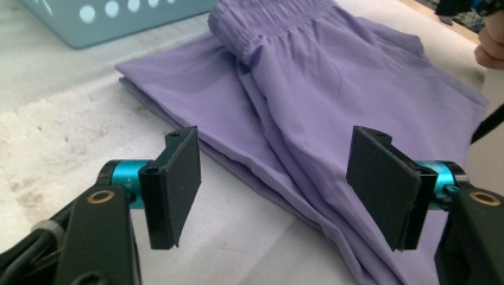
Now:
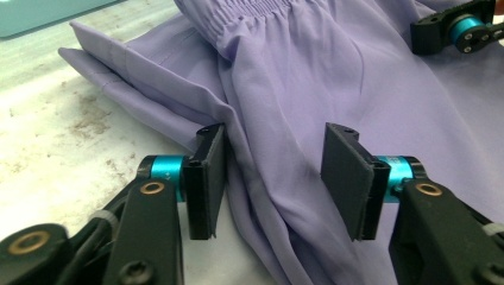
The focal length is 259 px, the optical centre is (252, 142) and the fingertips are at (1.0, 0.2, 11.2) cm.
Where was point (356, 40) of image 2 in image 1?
[333, 59]
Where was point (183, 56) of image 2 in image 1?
[211, 65]
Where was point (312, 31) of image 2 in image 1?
[304, 50]
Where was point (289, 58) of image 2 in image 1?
[290, 67]
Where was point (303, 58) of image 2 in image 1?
[298, 68]
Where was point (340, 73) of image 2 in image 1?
[324, 79]
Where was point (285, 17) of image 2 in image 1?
[286, 39]
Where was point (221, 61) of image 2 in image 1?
[240, 69]
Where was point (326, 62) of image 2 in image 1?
[314, 71]
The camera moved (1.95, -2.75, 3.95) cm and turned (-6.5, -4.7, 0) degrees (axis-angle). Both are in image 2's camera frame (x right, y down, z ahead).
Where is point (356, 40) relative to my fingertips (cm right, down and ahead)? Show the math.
Match in image 1: (333, 59)
Lens distortion: small
With the camera's turn undone = (333, 59) rotated by (6.5, 4.7, 0) degrees = (361, 22)
Disparity in y = 22 - 40 = -18 px
Pixels from centre = 22 - 142 = -120 px
Depth = (focal length · move down - pixels from centre · move ahead) / disparity = (259 · (-2.75) - (-120) · 3.95) / (-18) = (-712.25 - (-474)) / (-18) = -238.25 / (-18) = 13.2 cm
Right of the camera = (x - centre x) · depth / focal length = (356 - 252) · 13.2 / 259 = 5.3 cm
Down from the camera = (y - centre y) · depth / focal length = (40 - 142) · 13.2 / 259 = -5.2 cm
Offset = (right, down, depth) - fingertips = (5.3, -5.2, 13.2) - (1.0, 0.2, 11.2) = (4.3, -5.4, 2.0) cm
If I closed now, would that point be between the fingertips? no
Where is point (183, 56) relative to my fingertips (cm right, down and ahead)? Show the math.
Match in image 1: (211, 65)
Lens distortion: small
With the camera's turn undone = (211, 65) rotated by (6.5, 4.7, 0) degrees = (231, 33)
Disparity in x = 231 - 183 = 48 px
Pixels from centre = 231 - 252 = -21 px
Depth = (focal length · move right - pixels from centre · move ahead) / disparity = (259 · 1.95 - (-21) · 3.95) / 48 = (505.05 - (-82.95)) / 48 = 588 / 48 = 12.2 cm
Right of the camera = (x - centre x) · depth / focal length = (183 - 252) · 12.2 / 259 = -3.3 cm
Down from the camera = (y - centre y) · depth / focal length = (56 - 142) · 12.2 / 259 = -4.1 cm
Offset = (right, down, depth) - fingertips = (-3.3, -4.1, 12.2) - (1.0, 0.2, 11.2) = (-4.3, -4.3, 1.0) cm
If I closed now, would that point be between the fingertips? no
